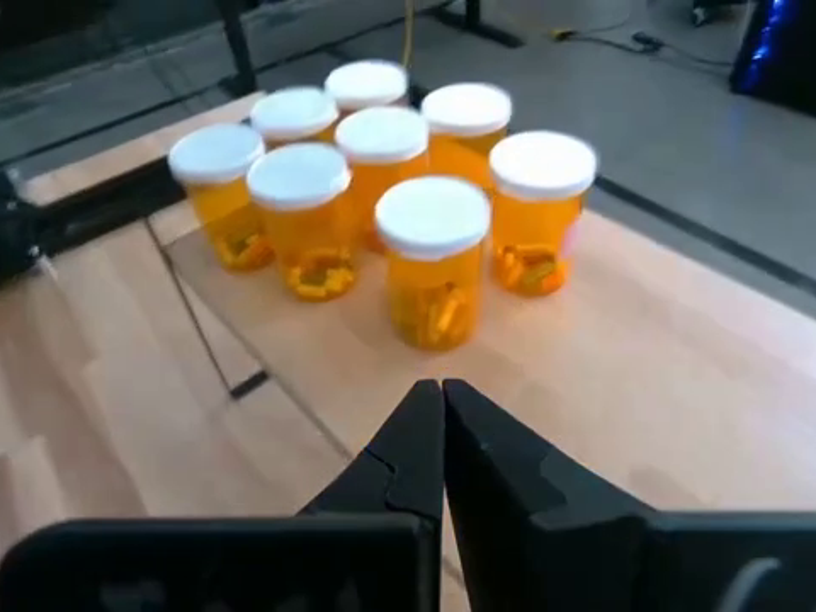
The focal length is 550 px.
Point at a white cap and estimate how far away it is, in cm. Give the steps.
Pixel: (436, 206)
Edges: (376, 219), (490, 219)
Size in the image = 490 - 376 = 114 px
Physical size ≈ 4.4 cm
Distance = focal length · physical size / size in the image = 550 · 4.4 / 114 = 21.2 cm
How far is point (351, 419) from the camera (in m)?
0.227
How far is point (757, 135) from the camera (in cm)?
220.6
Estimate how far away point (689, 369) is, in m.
0.226
